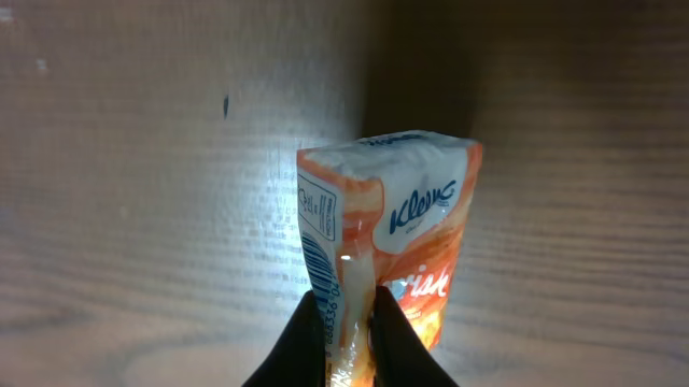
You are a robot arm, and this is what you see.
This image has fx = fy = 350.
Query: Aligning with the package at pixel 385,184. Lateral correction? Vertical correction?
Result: Right by 0.010 m and up by 0.041 m.
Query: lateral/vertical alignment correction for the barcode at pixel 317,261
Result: Left by 0.005 m and up by 0.024 m.
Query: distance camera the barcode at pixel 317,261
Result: 0.079 m.
